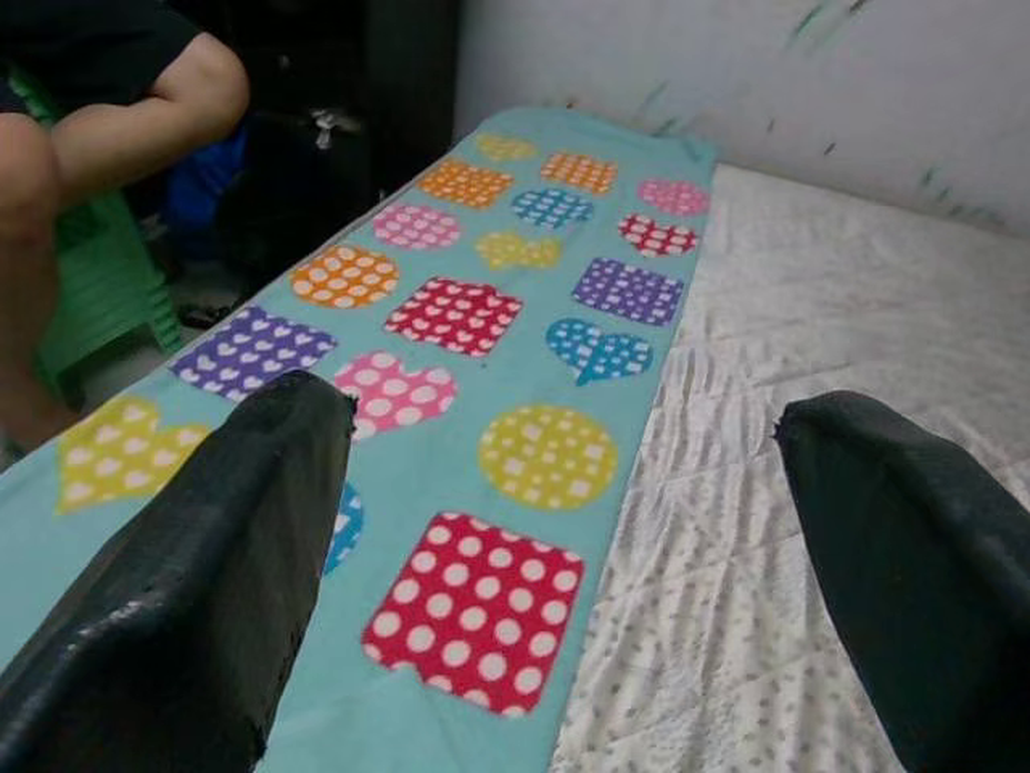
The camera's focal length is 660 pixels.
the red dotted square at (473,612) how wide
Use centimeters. It's about 13.0 cm across.
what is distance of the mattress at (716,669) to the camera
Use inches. The mattress at (716,669) sits about 18.8 in away.
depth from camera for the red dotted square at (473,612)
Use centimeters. It's about 48.5 cm away.
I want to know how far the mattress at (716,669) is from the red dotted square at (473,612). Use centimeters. The distance is about 18.1 cm.
